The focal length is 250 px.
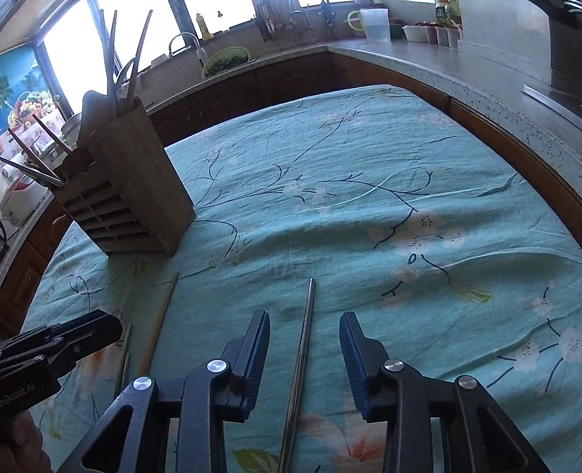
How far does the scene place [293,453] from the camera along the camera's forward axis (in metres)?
0.09

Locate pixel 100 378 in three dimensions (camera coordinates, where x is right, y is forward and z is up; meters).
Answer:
(-0.166, 0.145, -0.117)

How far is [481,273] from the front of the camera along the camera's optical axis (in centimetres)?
12.3

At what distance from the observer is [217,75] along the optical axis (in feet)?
3.26

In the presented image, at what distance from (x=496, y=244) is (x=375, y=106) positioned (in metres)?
0.29

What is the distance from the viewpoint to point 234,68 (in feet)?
3.27

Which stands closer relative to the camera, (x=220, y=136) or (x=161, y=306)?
(x=161, y=306)

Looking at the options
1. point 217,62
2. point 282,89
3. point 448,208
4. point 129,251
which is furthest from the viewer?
point 217,62

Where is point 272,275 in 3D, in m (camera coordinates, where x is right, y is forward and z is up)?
(-0.013, 0.172, -0.026)

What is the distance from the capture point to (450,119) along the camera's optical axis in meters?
0.27

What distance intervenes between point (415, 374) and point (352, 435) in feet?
0.18

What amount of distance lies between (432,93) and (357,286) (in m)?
0.37

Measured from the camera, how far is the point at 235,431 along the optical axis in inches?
4.16

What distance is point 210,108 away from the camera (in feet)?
3.59

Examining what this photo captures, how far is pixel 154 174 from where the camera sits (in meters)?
0.20

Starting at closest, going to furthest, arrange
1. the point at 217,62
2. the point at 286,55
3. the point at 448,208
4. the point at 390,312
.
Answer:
1. the point at 390,312
2. the point at 448,208
3. the point at 286,55
4. the point at 217,62

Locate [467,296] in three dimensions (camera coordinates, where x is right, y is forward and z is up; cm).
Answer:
(10.3, 11.8, -3.4)

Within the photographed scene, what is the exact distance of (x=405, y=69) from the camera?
0.36 m

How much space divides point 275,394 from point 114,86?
24.8 centimetres

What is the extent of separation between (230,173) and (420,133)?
0.23 meters

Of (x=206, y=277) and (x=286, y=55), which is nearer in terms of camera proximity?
(x=206, y=277)

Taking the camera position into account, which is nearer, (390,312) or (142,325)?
(390,312)

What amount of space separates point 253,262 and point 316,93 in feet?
3.78
